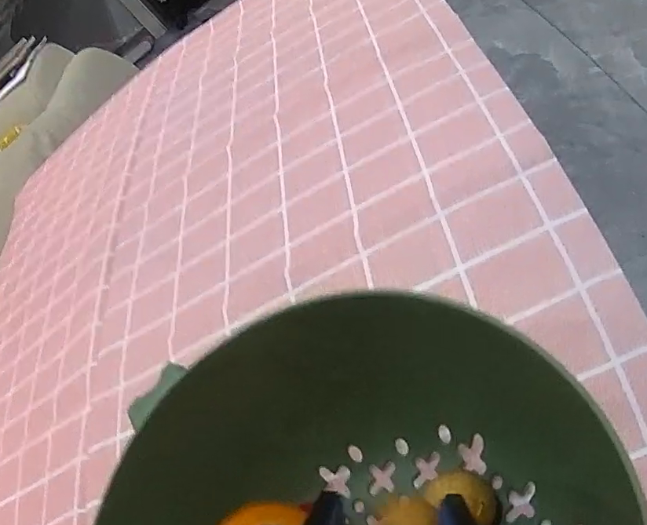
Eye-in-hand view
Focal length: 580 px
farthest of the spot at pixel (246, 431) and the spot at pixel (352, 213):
The spot at pixel (352, 213)
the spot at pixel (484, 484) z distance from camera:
195mm
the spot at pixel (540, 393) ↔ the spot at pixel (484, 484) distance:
61mm
